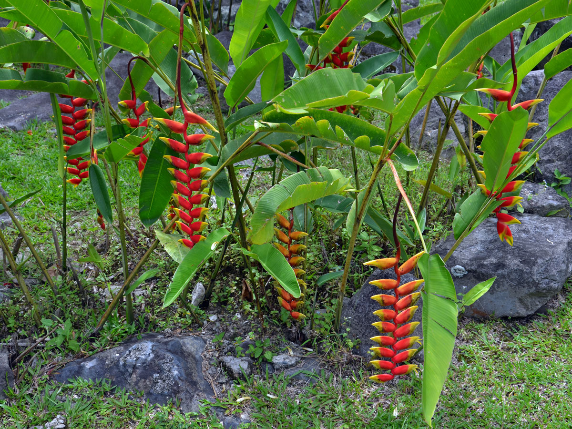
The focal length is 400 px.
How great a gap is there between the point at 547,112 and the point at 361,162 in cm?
134

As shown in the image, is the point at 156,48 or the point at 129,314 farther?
the point at 129,314

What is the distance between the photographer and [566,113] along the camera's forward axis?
3.60ft

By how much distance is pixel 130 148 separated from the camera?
1210 mm

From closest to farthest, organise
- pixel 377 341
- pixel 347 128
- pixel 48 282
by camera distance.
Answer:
pixel 377 341 < pixel 347 128 < pixel 48 282

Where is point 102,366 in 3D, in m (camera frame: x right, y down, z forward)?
(-0.69, 0.57, 1.50)

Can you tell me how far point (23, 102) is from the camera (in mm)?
3967

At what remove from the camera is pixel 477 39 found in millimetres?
814

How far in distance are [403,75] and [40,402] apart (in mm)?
1671

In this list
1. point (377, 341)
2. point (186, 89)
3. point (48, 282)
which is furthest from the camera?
point (48, 282)

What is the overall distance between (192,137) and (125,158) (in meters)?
0.61

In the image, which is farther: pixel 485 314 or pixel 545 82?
pixel 485 314

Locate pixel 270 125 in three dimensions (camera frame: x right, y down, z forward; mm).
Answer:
(-39, -222, 1000)

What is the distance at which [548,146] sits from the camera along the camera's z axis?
104 inches

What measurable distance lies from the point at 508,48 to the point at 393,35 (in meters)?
2.25

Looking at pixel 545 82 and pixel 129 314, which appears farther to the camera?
pixel 129 314

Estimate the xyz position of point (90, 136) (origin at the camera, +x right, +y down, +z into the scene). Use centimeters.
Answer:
(-67, -27, 137)

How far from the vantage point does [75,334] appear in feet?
5.33

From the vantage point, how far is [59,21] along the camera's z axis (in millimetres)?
1134

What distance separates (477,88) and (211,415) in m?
1.30

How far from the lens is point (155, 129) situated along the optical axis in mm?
1522

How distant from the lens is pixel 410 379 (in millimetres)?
1503

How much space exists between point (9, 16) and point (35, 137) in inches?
101
